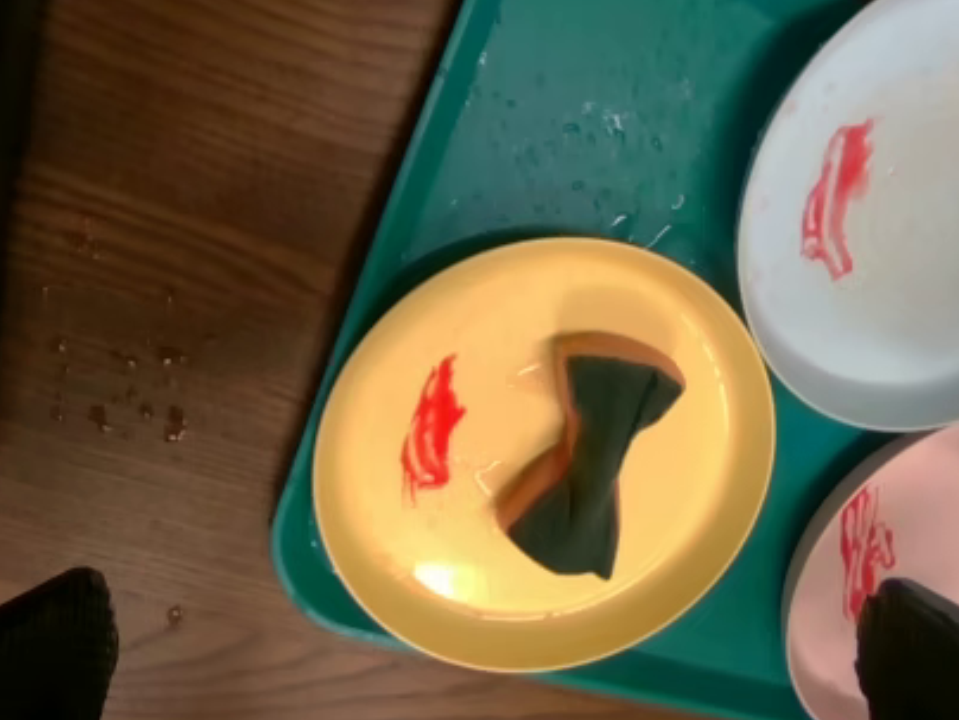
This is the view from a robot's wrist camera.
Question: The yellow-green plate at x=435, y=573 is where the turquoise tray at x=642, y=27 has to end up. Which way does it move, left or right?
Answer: Left

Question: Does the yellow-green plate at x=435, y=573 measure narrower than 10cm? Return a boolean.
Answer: False

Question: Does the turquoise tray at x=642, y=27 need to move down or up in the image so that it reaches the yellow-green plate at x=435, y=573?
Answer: Down

